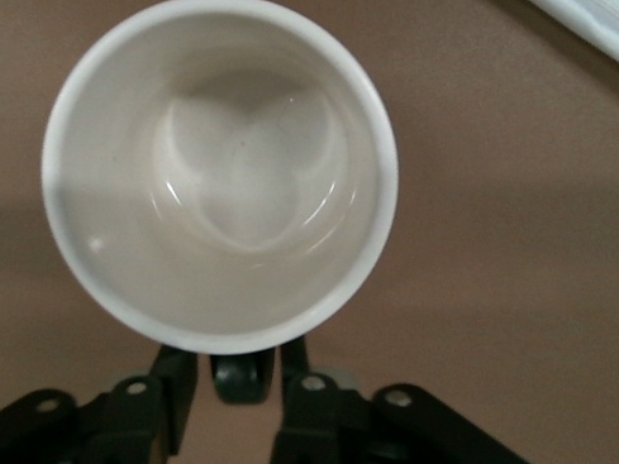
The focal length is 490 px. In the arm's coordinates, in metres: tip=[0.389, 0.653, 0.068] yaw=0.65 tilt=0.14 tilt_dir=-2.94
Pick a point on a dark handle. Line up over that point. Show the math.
Dark handle: pixel (241, 376)
Spot straight below the gripper: (236, 343)
Gap right in the image ≈ 0.005 m
Gap up in the image ≈ 0.000 m
Image right, in the arm's axes = (cos(yaw), sin(yaw)) = (cos(0.65), sin(0.65)) = (0.796, 0.605)
Image up, in the arm's axes = (-sin(yaw), cos(yaw)) = (-0.605, 0.796)
Move = gap right * image right + gap up * image up = 0.005 * (0.796, 0.605) + 0.000 * (-0.605, 0.796) = (0.004, 0.003) m
Goal = tip + move = (0.389, 0.653) + (0.004, 0.003) = (0.393, 0.656) m
Length of the move = sqrt(0.004^2 + 0.003^2) = 0.005 m
Lined up before moving (within 0.02 m)? 0.005 < 0.02, so yes
